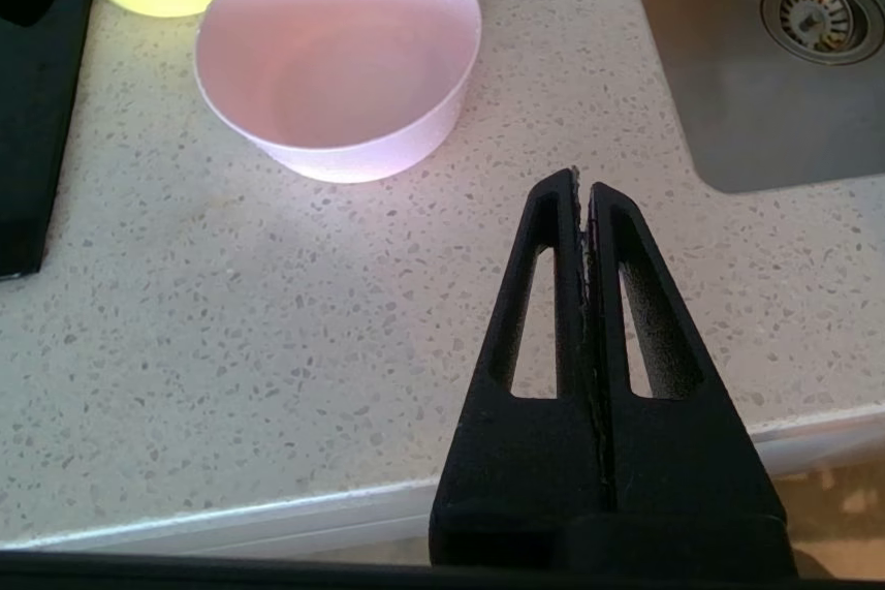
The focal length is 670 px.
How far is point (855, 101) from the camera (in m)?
0.599
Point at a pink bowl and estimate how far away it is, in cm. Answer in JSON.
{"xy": [340, 28], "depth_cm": 32.1}
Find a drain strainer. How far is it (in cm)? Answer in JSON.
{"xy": [822, 14], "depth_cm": 65.3}
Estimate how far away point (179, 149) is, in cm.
31.0
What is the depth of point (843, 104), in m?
0.598
